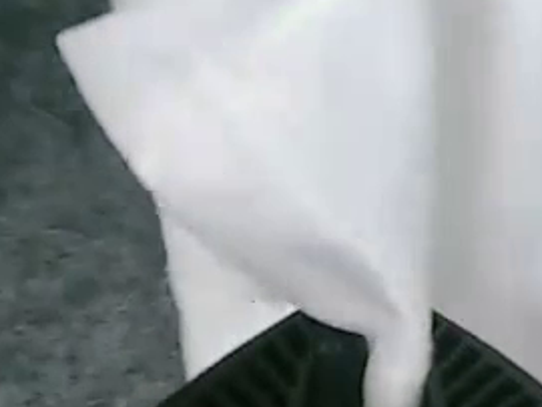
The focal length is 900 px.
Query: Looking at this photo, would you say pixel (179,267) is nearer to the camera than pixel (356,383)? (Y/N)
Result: N
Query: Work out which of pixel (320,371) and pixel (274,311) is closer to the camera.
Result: pixel (320,371)
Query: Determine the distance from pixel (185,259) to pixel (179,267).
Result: about 4 millimetres
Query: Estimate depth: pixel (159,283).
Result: about 154 millimetres
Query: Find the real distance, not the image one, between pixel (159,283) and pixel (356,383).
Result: about 45 millimetres
